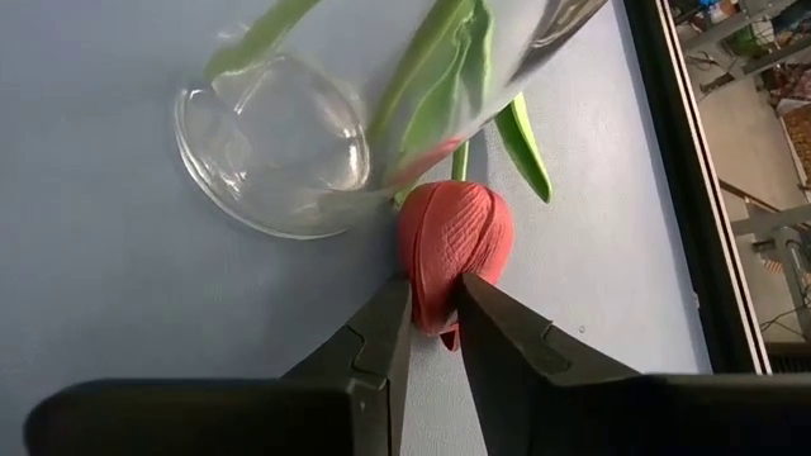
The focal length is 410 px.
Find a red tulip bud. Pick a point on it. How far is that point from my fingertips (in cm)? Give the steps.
Where the fingertips would meet: pixel (444, 294), depth ≈ 10.9 cm
Red tulip bud: pixel (453, 247), depth ≈ 10.5 cm
Forward = object depth - fingertip depth = 10.5 - 10.9 = -0.4 cm
Right of the fingertips ≈ 0.2 cm
Down from the fingertips ≈ -1.3 cm
Total distance = √(forward² + right² + down²) = √((-0.4)² + 0.2² + (-1.3)²) = 1.4 cm
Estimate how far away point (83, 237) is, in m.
0.084
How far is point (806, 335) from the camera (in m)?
2.103
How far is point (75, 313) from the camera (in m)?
0.080
